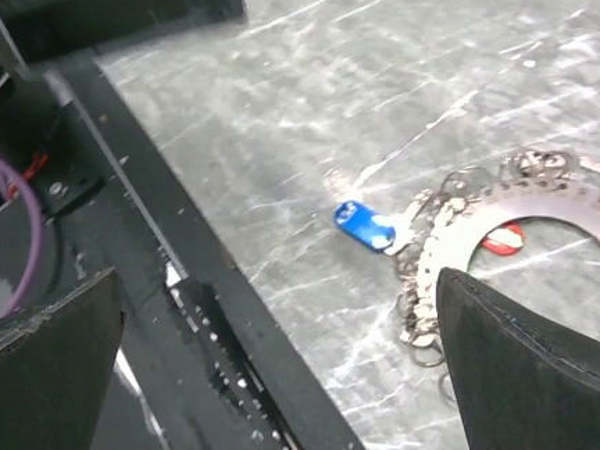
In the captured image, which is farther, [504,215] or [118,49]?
[504,215]

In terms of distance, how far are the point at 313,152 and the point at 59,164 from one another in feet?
0.753

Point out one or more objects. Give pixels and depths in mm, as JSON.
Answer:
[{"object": "black base rail", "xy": [245, 370], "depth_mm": 354}]

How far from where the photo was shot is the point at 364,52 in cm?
44.0

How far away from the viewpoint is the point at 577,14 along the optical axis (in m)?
0.399

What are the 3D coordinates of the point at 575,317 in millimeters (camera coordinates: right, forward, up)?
(157, 311, -53)

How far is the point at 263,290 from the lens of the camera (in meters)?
0.373

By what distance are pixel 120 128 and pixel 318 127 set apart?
18.7cm

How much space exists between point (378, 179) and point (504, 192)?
0.084 m

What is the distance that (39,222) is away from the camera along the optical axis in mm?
444

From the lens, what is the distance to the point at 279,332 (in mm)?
359

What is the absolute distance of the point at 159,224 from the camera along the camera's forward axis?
0.426m

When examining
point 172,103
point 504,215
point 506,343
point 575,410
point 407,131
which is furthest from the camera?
point 172,103

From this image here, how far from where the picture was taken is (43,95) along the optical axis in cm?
47.8

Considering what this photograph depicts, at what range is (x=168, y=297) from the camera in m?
0.391

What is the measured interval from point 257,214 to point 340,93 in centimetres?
11.8

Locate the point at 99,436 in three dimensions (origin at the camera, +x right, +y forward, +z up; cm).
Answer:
(-13.1, 35.5, -13.8)

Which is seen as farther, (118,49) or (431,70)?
(431,70)
